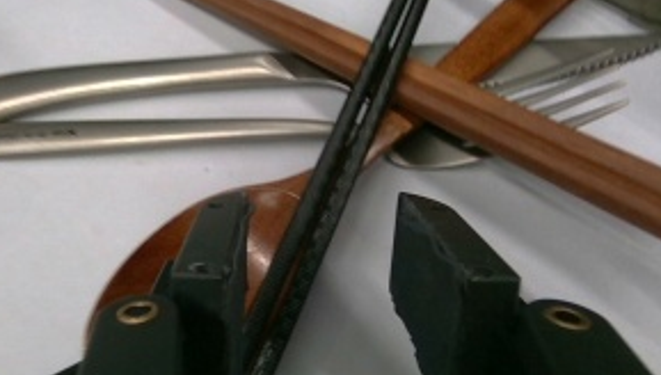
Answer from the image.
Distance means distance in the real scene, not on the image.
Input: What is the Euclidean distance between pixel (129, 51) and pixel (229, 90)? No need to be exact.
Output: Approx. 4 cm.
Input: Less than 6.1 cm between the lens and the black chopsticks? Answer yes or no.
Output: No.
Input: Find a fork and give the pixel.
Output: (131, 136)
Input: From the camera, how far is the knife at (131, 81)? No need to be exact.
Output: Approx. 16 cm.
